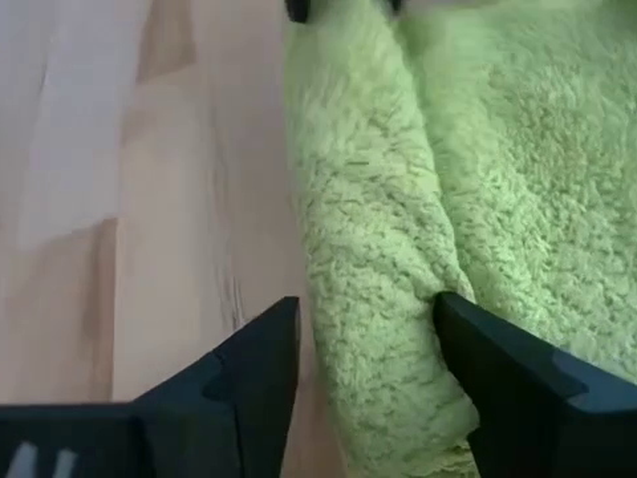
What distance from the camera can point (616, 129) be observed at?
0.136 meters

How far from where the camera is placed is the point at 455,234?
12.6 centimetres

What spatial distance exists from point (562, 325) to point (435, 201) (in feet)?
0.162

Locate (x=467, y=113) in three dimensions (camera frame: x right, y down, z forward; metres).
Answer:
(0.052, -0.043, 0.147)

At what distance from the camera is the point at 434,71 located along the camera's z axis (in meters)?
0.154

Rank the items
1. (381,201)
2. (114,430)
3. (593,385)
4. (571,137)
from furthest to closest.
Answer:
(571,137)
(381,201)
(593,385)
(114,430)

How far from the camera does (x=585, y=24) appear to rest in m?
0.154

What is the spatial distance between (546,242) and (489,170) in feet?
0.093

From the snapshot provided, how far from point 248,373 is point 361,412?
0.037 m

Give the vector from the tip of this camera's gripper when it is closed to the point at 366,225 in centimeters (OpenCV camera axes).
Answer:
(-0.2, -2.2, 0.1)

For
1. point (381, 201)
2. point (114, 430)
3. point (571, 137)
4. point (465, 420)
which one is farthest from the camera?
point (571, 137)

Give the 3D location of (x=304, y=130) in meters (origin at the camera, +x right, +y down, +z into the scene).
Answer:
(-0.004, -0.032, 0.127)

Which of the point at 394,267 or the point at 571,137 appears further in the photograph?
the point at 571,137

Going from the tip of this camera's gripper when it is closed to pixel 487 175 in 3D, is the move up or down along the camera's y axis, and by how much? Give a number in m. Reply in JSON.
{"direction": "up", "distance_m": 0.039}

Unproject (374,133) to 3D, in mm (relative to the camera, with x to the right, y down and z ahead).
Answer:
(16, -30, 122)

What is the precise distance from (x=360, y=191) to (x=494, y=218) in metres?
0.045

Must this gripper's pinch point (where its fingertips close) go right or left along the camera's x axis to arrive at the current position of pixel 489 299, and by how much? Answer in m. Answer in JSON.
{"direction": "right", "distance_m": 0.033}

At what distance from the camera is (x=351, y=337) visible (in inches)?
3.87

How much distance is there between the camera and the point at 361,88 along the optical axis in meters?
0.128

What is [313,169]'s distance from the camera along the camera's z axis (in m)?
0.120

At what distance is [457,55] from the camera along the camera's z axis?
0.518ft

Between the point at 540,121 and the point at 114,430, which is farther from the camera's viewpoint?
the point at 540,121

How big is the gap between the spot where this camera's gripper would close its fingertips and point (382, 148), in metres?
0.046

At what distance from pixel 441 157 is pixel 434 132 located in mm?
10

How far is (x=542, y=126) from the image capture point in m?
0.142

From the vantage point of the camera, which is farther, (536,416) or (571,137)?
(571,137)
